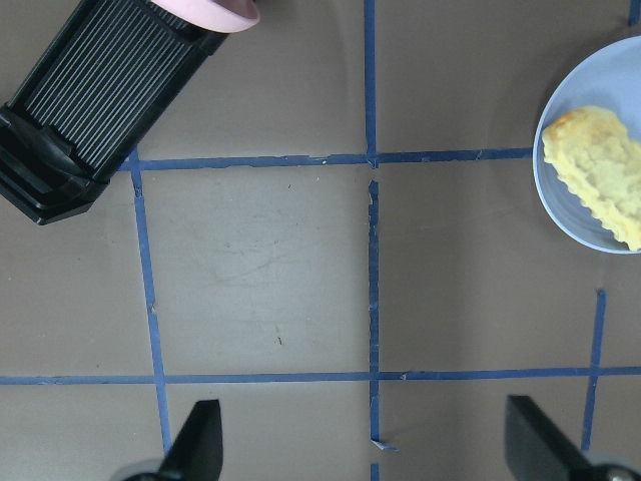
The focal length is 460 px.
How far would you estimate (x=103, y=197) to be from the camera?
1.555ft

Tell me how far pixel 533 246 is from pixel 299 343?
0.266 metres

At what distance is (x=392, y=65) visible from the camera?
1.444 ft

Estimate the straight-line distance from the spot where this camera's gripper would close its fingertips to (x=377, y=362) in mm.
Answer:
361

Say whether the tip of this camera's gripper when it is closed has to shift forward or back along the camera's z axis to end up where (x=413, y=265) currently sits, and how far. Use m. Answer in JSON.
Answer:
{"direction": "forward", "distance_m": 0.324}

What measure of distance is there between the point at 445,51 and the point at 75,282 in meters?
0.444

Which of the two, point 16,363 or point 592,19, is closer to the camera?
point 592,19

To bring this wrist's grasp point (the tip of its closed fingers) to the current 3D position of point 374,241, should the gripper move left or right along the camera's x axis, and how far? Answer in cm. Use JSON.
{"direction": "right", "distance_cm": 4.0}

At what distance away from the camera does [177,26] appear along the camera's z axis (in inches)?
16.29

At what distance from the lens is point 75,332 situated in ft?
1.673

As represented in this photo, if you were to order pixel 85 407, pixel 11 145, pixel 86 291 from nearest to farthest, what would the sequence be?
pixel 11 145, pixel 86 291, pixel 85 407

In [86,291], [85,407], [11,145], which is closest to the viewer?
[11,145]

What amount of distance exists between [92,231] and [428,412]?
1.354ft

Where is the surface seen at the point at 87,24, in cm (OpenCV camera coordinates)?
(-21.4, -19.8, 42.1)

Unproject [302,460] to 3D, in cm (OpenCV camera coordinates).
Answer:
(-2.3, 25.4, 54.1)

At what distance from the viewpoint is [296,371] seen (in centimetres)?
51.5

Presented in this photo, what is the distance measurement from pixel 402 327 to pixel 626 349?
0.244 meters

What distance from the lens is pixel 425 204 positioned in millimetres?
470

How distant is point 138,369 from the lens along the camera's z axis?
51.9 cm

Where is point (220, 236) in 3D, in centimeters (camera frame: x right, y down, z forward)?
(-10.6, -0.6, 48.2)

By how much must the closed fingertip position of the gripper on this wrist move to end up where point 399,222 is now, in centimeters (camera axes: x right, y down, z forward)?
(6.5, -7.7, 31.5)

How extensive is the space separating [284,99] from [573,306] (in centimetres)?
36.7

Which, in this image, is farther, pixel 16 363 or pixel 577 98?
pixel 16 363

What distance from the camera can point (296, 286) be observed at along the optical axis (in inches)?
19.39

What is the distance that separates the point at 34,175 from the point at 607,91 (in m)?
0.539

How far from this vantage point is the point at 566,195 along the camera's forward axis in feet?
1.495
